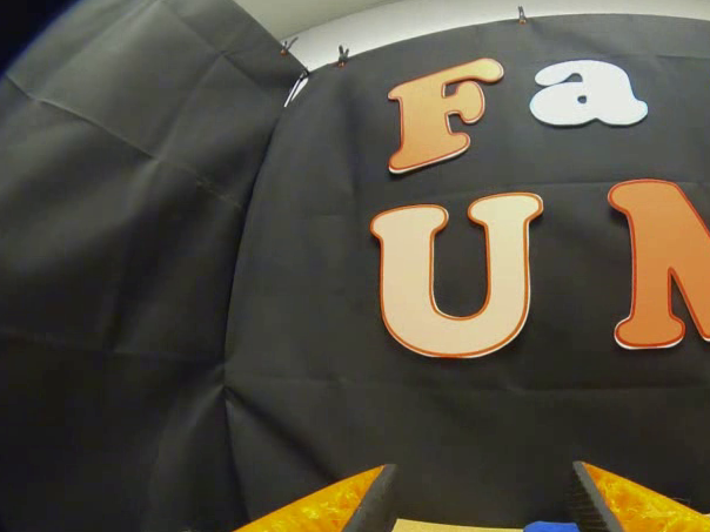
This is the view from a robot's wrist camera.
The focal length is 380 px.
Pixel (568, 210) is how far from the camera? A rough figure will do. Don't use digits.
five hundred sixty-seven millimetres
i need the depth for pixel (269, 457)
A rough figure will do. Don't use digits.
seven hundred one millimetres
Please report the distance between the lens and pixel (355, 143). A rough figure will do. Don't use digits.
eight hundred eighteen millimetres
How much farther off is pixel (551, 41) than pixel (529, 362)? A rough figure will do. Don't use digits.
one hundred fifty-nine millimetres
From the camera, how far is pixel (689, 316)? A rough figure will do. Don't use digits.
three hundred ninety-five millimetres
the depth at pixel (516, 168)? A rough figure will do. Don't use digits.
six hundred forty millimetres
How far do you reckon pixel (689, 316) is from pixel (516, 168)? A rough figure will do. Don't use digits.
four hundred thirty-three millimetres
